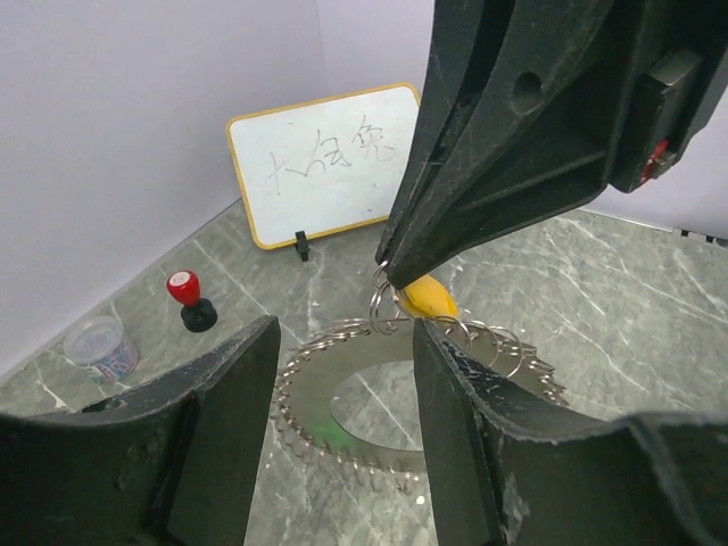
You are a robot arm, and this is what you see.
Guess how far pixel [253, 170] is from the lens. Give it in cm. Approximately 64cm.
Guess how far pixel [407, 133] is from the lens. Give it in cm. Approximately 68cm.
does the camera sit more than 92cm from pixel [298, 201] No.
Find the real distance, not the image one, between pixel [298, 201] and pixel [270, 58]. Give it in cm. Approximately 27cm.
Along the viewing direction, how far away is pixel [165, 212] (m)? Approximately 0.67m.
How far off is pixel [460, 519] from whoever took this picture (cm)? Approximately 8cm.
